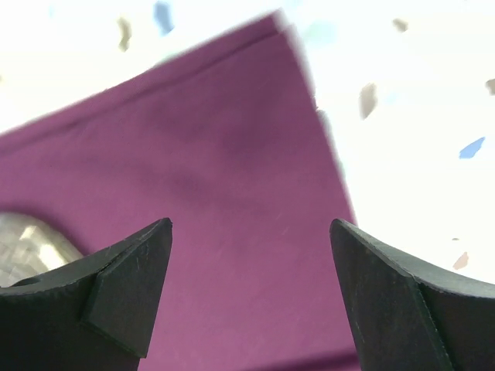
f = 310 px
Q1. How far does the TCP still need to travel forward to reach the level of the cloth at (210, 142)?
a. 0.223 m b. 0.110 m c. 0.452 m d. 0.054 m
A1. d

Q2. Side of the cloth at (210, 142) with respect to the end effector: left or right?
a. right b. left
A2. b

